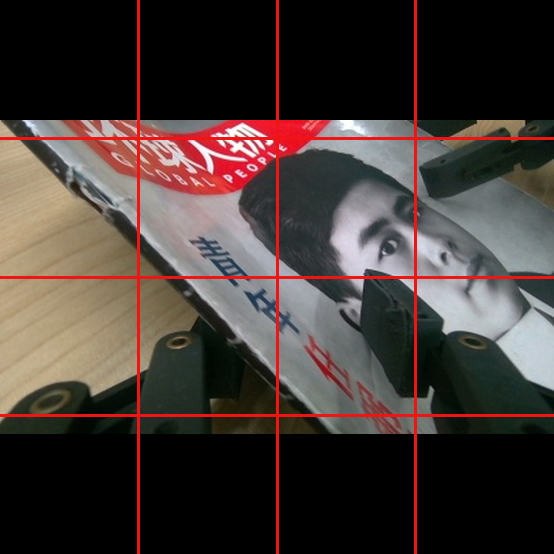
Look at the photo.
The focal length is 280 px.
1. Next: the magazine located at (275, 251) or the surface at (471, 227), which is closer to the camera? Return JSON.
{"value": "magazine located at (275, 251)"}
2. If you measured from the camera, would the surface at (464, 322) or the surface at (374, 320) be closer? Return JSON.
{"value": "surface at (374, 320)"}
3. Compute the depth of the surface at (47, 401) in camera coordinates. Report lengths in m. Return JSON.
{"value_m": 0.05}
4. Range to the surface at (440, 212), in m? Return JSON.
{"value_m": 0.16}
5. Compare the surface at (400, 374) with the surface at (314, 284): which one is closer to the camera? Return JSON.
{"value": "surface at (400, 374)"}
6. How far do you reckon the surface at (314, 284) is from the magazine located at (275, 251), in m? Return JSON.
{"value_m": 0.02}
